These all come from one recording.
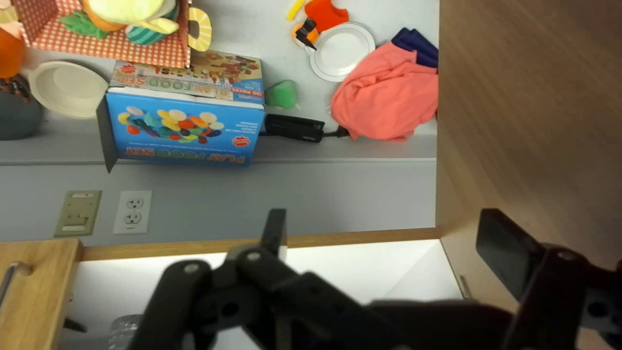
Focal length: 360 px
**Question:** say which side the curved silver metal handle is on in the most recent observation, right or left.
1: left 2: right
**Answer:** 1

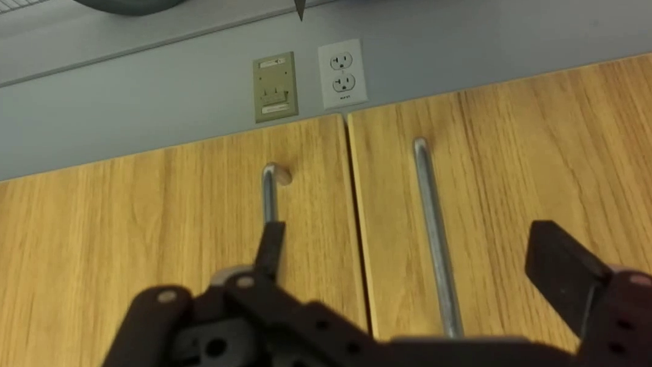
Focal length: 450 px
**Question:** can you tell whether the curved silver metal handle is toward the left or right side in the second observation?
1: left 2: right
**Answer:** 2

